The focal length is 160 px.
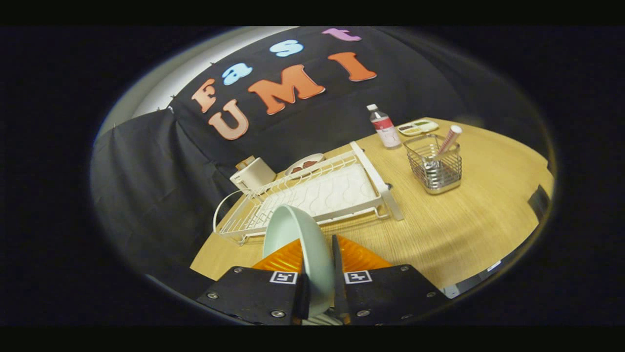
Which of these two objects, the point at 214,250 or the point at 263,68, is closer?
the point at 214,250

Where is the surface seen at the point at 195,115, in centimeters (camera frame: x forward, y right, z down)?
(80.8, -88.0, -56.1)

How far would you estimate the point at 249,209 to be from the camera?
59.9cm

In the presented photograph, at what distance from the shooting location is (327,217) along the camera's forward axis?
0.851ft

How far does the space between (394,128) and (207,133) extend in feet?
3.699

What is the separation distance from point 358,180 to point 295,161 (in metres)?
0.574

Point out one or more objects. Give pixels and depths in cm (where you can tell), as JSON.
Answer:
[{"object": "wooden counter", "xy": [463, 230]}, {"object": "small dish", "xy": [305, 164]}, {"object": "white jug-like container", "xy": [254, 173], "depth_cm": 65.9}, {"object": "pale green plate", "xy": [314, 250]}, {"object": "flat tray", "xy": [418, 127], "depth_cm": 48.2}, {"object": "small bottle", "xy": [384, 127], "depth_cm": 43.4}]

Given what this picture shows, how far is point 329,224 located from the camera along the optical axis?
32.4cm

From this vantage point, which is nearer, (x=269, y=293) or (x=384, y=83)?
(x=269, y=293)

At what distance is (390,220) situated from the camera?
0.250m

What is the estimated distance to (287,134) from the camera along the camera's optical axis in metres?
0.826

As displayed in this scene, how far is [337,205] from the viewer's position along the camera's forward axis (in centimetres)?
35.8

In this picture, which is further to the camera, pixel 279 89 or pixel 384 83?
pixel 279 89

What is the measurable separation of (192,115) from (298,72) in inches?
33.59

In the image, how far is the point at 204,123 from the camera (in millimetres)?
842

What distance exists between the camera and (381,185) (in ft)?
0.624

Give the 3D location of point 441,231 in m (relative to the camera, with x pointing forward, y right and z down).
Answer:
(0.171, 0.184, 0.082)

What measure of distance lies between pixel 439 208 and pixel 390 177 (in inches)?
6.32
